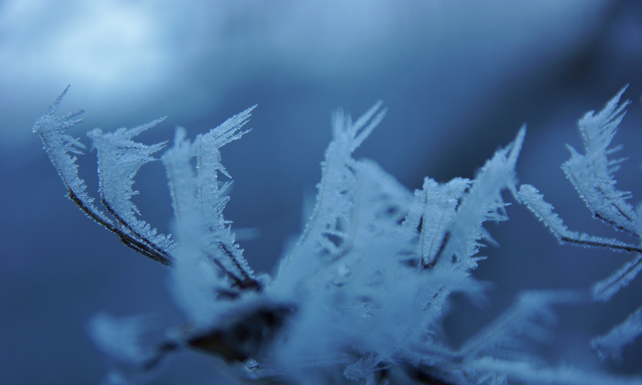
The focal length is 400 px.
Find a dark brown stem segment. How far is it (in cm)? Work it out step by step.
Position in the image: (124, 236)
Opposite edges: (67, 195), (170, 265)
Apparent span = sqrt((170 - 67)**2 + (265 - 195)**2) = 125 px
True span ~ 1.5 cm
Distance = focal length * true span / apparent span = 400 * 1.5 / 125 = 4.8 cm
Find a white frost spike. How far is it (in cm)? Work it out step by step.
Position in the image: (601, 168)
Opposite edges: (594, 111), (610, 224)
Apparent span = sqrt((610 - 594)**2 + (224 - 111)**2) = 114 px
True span ~ 1.4 cm
Distance = focal length * true span / apparent span = 400 * 1.4 / 114 = 4.9 cm
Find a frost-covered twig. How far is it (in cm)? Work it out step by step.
Position in the image: (77, 184)
Opposite edges: (41, 117), (164, 264)
Apparent span = sqrt((164 - 41)**2 + (264 - 117)**2) = 192 px
True span ~ 2.3 cm
Distance = focal length * true span / apparent span = 400 * 2.3 / 192 = 4.8 cm
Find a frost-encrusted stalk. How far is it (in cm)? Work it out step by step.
Position in the image: (122, 182)
Opposite edges: (114, 132), (164, 257)
Apparent span = sqrt((164 - 114)**2 + (257 - 132)**2) = 135 px
True span ~ 1.6 cm
Distance = focal length * true span / apparent span = 400 * 1.6 / 135 = 4.7 cm
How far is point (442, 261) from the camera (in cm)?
4.7
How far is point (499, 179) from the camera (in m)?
0.04
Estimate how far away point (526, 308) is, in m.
0.05
